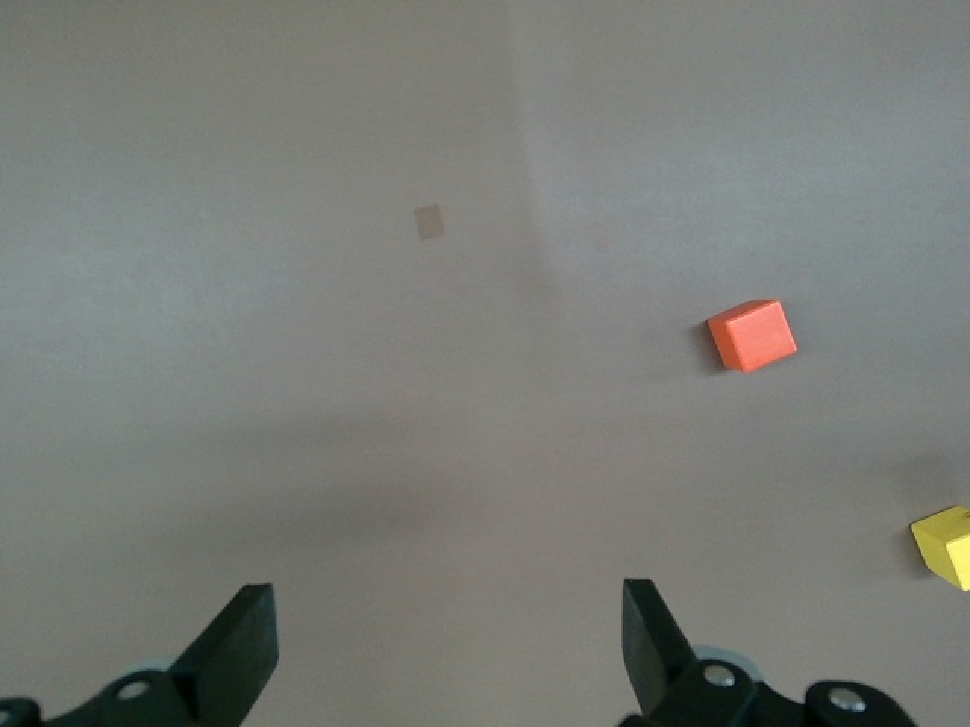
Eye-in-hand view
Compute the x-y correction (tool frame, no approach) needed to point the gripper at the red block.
237 millimeters to the right, 63 millimeters up

